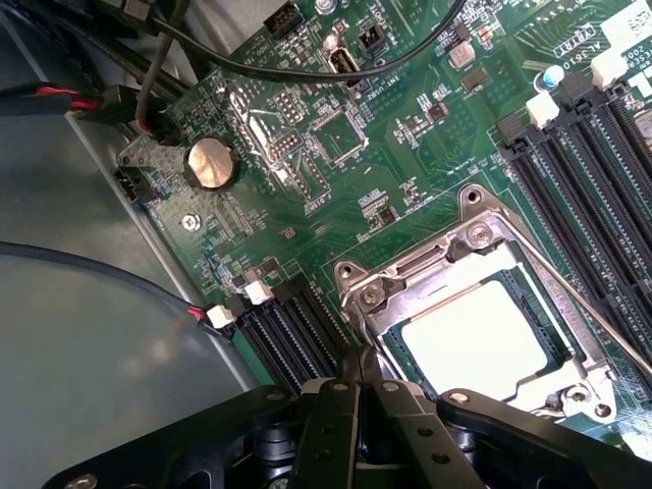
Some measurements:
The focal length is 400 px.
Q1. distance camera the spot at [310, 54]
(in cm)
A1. 15.0 centimeters

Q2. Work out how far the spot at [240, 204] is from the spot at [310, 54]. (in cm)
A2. 6.4 centimeters

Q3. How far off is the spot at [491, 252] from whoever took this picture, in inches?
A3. 5.6 inches

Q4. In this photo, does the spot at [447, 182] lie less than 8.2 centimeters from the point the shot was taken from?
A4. No

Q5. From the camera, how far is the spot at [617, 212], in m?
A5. 0.133 meters

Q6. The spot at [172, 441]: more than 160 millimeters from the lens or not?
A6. No

